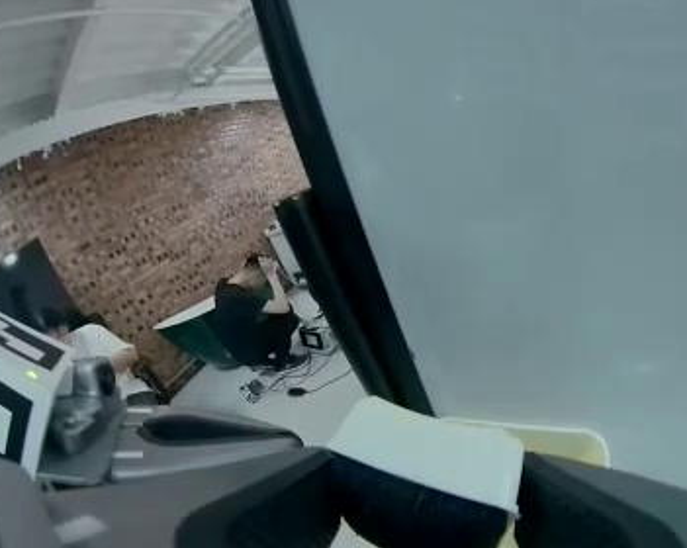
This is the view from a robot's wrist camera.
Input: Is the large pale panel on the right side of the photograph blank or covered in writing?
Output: The large pale panel appears to be blank.
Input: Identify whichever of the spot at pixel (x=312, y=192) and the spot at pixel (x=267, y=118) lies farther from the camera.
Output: the spot at pixel (x=267, y=118)
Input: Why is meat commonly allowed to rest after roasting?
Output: Resting helps the meat retain its juices when it is carved.
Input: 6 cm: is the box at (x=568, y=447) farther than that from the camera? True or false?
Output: true
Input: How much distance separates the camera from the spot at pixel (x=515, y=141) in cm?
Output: 8.9 cm
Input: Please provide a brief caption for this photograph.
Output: Gripper at work in a brick-walled room
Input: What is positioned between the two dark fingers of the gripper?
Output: A block resembling an eraser, with a whitish top and a dark underside, is between the gripper's fingers.
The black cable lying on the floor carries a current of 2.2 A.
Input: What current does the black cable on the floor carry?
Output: 2.2 A
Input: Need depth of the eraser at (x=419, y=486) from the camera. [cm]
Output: 6.2 cm
